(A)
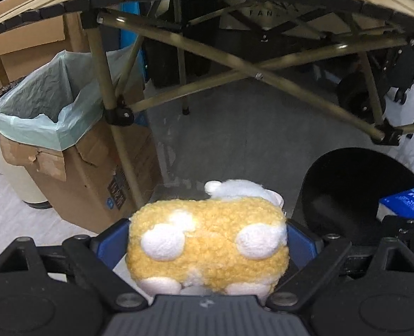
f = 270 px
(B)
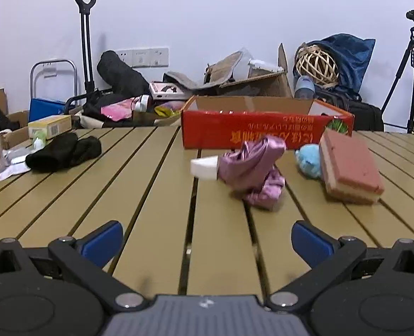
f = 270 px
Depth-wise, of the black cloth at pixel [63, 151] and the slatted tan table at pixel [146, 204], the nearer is the slatted tan table.
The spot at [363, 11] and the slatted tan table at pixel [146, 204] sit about 143 centimeters from each other.
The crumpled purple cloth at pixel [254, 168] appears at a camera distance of 27 centimeters.
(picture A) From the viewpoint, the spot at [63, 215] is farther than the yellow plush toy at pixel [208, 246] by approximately 46 centimeters.
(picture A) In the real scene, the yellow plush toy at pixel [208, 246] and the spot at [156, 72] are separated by 94 centimeters, point to point.
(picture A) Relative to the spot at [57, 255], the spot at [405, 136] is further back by 69 centimeters.
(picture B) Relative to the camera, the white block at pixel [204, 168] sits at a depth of 36 centimeters.
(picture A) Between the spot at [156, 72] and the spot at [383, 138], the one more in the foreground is the spot at [383, 138].
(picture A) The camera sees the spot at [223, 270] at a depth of 12 centimeters.
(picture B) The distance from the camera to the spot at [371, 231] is 23 centimeters.
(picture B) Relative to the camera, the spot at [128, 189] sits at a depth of 33 centimeters.
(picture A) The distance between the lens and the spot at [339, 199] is 42 centimeters.
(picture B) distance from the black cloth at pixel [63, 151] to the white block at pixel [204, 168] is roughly 24 centimeters
